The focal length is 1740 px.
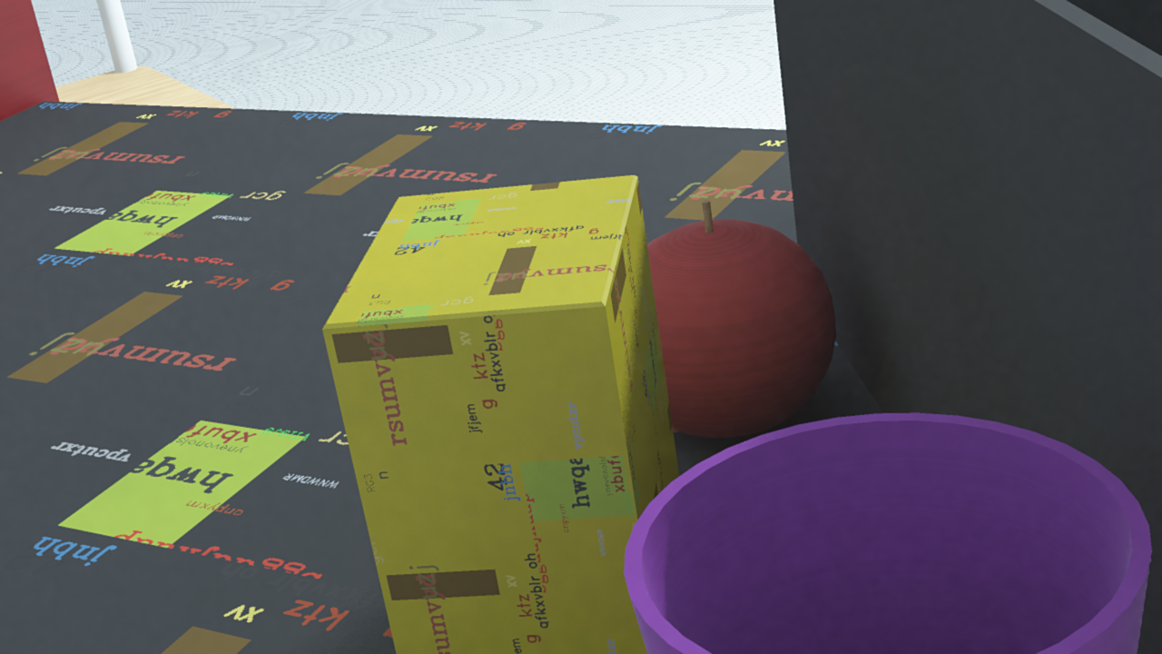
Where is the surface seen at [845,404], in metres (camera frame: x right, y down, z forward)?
(0.086, 0.025, 0.568)

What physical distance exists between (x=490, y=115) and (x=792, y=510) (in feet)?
10.031

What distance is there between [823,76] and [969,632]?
254mm

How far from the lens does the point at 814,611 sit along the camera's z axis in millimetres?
345

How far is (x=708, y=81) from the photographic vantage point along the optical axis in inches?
132.06

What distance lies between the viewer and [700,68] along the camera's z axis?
11.276ft

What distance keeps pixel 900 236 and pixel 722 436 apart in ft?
0.294

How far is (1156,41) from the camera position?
0.627m

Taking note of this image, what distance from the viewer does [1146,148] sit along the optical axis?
1.039 feet

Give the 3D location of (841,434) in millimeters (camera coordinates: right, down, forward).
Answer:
(50, 21, 335)

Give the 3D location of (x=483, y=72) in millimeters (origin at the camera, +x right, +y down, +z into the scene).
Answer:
(-204, -532, 3633)

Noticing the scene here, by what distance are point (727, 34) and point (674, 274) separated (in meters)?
3.162

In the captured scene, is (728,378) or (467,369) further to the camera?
(728,378)

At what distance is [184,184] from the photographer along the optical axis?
87.4 centimetres

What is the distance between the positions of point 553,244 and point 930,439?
0.109 m

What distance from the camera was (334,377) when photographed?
1.257ft

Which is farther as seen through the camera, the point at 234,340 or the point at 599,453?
the point at 234,340

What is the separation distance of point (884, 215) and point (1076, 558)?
0.690 feet

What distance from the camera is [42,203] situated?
2.888ft

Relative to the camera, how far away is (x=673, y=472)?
46.0cm

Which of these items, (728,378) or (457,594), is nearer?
(457,594)

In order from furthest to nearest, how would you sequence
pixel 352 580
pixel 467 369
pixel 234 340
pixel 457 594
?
pixel 234 340 > pixel 352 580 > pixel 457 594 > pixel 467 369

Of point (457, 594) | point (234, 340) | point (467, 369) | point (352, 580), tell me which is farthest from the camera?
point (234, 340)
